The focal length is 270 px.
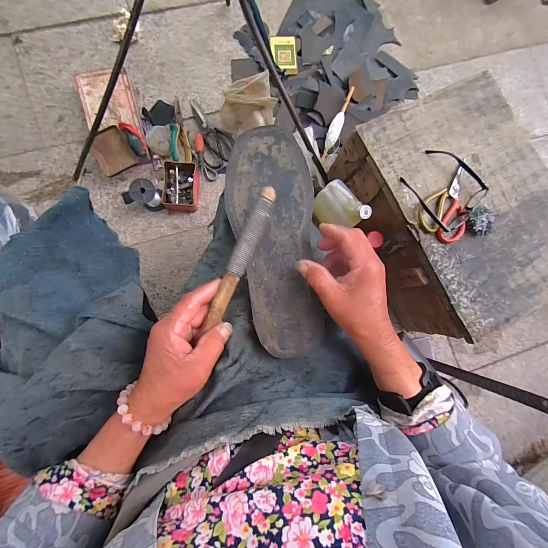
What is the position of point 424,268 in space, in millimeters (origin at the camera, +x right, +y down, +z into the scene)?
(307, -11, 557)

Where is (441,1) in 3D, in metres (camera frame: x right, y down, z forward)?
(0.509, -0.829, 0.834)

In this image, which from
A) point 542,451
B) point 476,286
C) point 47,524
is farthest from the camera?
point 542,451

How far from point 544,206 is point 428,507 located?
0.672 m

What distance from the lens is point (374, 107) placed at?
0.773m

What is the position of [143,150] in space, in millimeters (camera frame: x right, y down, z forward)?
(-318, -301, 665)

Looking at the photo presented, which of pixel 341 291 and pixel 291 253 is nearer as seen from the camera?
pixel 341 291

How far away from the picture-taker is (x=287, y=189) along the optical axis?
0.341 meters

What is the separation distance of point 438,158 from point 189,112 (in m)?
0.623

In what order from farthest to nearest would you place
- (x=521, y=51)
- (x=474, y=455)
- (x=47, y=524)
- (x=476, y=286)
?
1. (x=521, y=51)
2. (x=476, y=286)
3. (x=474, y=455)
4. (x=47, y=524)

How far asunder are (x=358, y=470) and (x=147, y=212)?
0.715m

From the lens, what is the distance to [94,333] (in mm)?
271

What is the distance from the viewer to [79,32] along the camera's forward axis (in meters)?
0.709

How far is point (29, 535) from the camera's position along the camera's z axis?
20.5cm

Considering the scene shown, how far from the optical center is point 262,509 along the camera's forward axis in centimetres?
18.0

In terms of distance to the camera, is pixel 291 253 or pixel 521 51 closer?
pixel 291 253

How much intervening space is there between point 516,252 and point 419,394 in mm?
479

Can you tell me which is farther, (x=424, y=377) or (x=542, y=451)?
(x=542, y=451)

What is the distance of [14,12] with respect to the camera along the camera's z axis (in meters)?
0.674

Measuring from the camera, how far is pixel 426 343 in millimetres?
734

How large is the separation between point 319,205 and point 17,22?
2.862ft

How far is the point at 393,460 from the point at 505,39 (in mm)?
1249

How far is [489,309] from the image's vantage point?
531 mm
